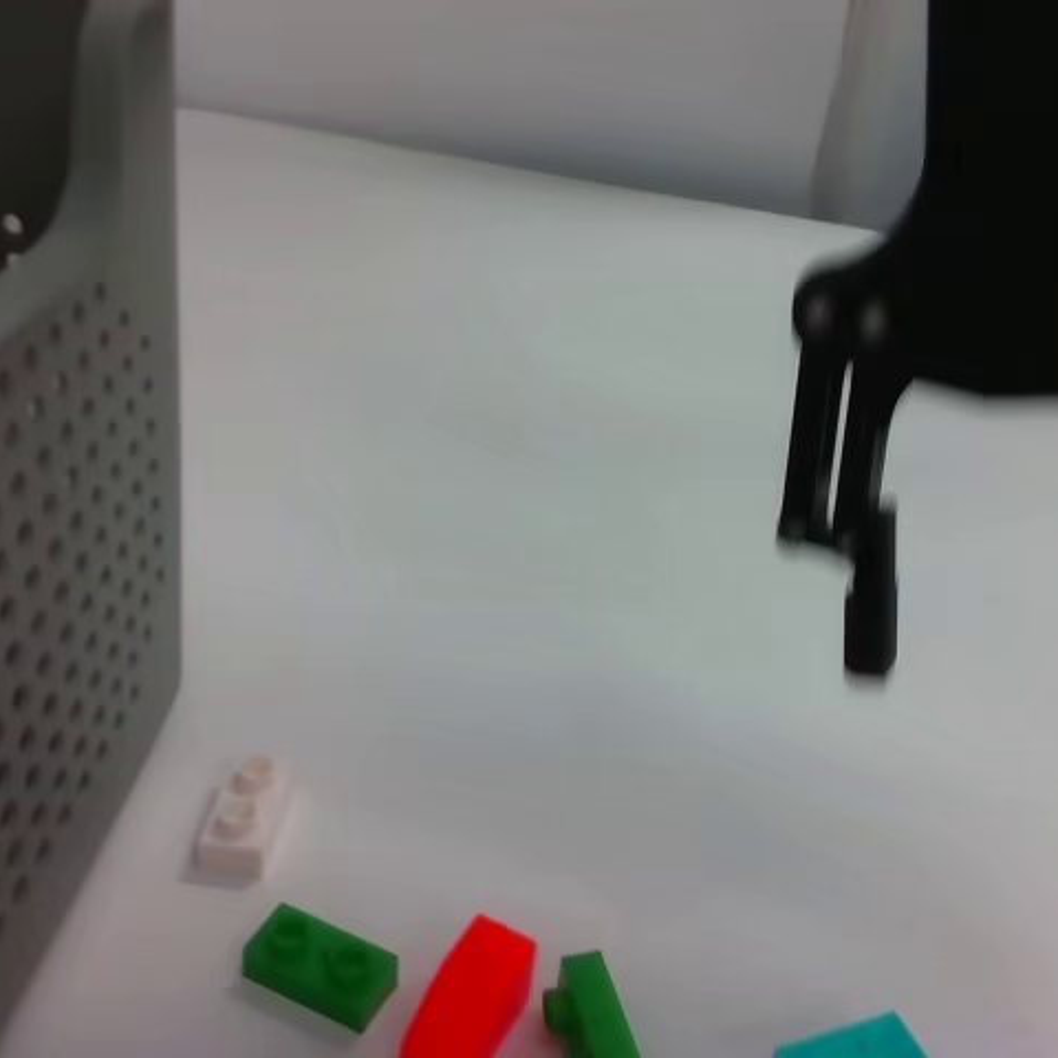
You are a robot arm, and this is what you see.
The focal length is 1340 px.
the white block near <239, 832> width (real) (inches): 0.6
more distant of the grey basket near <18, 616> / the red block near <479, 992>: red block
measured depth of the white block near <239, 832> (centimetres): 32.2
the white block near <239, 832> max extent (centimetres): 2.9
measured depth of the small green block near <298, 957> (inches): 11.6
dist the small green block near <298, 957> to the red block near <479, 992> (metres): 0.042
